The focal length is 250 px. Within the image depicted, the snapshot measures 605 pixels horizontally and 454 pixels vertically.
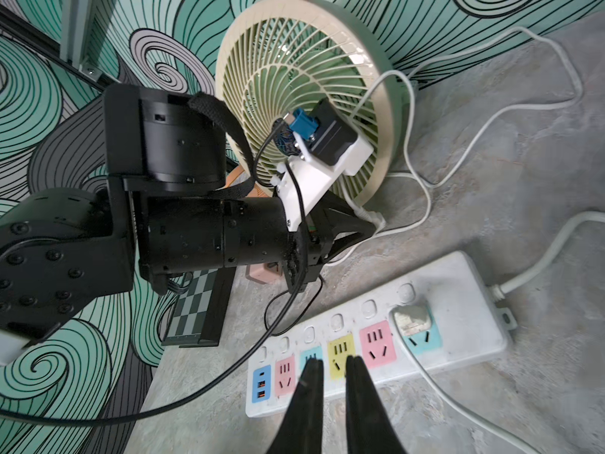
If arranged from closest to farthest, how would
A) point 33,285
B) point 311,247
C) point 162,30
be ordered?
point 33,285 → point 311,247 → point 162,30

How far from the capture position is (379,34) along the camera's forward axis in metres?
0.346

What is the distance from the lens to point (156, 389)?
1.956ft

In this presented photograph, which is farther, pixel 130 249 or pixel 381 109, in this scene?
pixel 381 109

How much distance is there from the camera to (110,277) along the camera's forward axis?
0.594 feet

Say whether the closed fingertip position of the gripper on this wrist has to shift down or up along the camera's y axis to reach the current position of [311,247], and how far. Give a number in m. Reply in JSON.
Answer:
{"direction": "up", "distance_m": 0.032}

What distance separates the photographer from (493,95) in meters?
0.289

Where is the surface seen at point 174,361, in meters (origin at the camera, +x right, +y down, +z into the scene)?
(-0.275, 0.274, 0.592)

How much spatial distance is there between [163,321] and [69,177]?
0.368 m

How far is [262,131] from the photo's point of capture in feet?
1.065

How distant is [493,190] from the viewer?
24.6cm

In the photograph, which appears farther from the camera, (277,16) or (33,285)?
(277,16)

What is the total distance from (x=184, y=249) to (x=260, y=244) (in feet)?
0.192

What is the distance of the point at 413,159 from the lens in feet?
1.110

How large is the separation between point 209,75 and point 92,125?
30.6 cm

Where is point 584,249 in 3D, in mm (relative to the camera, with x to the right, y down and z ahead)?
(224, 17, 179)

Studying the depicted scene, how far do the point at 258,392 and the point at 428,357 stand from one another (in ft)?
0.734

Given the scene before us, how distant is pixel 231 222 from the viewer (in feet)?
0.715

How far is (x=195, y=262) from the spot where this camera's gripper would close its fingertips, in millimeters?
151

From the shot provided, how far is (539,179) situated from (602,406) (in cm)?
17.1

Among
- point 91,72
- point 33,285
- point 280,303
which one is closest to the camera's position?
point 33,285

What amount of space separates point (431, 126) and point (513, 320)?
0.250 m

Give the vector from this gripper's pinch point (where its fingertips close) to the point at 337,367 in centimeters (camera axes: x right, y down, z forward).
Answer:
(2.7, 8.8, 17.2)

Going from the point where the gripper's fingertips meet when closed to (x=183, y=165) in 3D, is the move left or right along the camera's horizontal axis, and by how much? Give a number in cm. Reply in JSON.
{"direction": "left", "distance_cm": 8.7}

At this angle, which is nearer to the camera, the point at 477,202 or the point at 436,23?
the point at 477,202

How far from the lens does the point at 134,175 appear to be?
0.171 metres

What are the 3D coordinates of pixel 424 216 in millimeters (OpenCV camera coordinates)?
(147, -12, 290)
